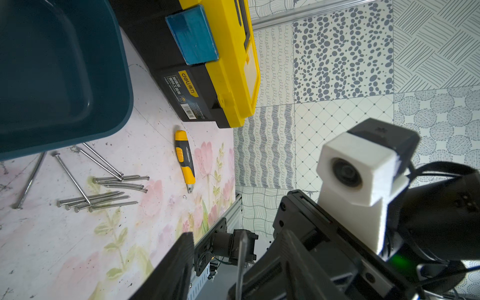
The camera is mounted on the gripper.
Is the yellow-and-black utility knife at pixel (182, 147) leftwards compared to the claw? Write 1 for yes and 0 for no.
1

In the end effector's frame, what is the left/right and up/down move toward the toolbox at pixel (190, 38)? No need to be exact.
You'd go 6 centimeters left and 11 centimeters up.

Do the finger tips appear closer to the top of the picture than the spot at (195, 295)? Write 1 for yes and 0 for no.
1.

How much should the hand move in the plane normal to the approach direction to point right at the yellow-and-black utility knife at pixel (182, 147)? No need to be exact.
Shift 12 centimeters left and 9 centimeters down.

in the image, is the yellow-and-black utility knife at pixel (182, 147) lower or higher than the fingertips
The yellow-and-black utility knife at pixel (182, 147) is higher in the image.

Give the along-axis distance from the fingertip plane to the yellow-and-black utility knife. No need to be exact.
Looks like 28 centimeters.

